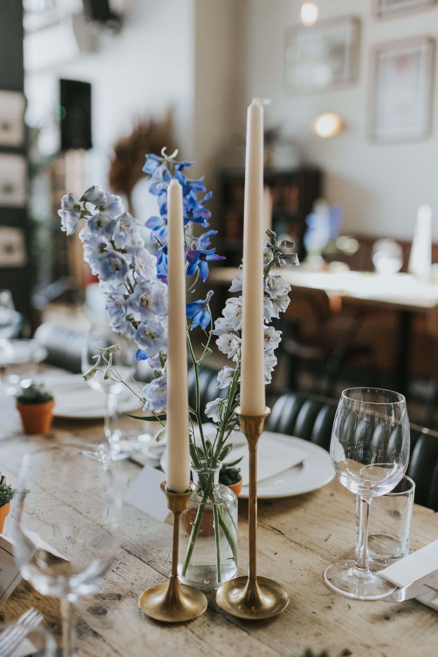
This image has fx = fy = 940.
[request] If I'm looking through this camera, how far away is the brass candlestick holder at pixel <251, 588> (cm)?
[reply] Depth: 85.3 cm.
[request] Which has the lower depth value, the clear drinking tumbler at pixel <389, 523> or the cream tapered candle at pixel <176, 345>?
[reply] The cream tapered candle is in front.
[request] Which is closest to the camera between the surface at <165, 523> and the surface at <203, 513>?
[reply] The surface at <203, 513> is the nearer one.
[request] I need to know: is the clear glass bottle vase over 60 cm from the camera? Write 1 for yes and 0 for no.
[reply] 1
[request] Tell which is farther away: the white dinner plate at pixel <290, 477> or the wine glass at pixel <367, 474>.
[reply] The white dinner plate sits farther back.
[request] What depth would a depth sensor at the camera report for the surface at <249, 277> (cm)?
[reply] The depth is 79.8 cm.
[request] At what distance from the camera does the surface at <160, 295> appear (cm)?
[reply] It's 81.8 cm away.
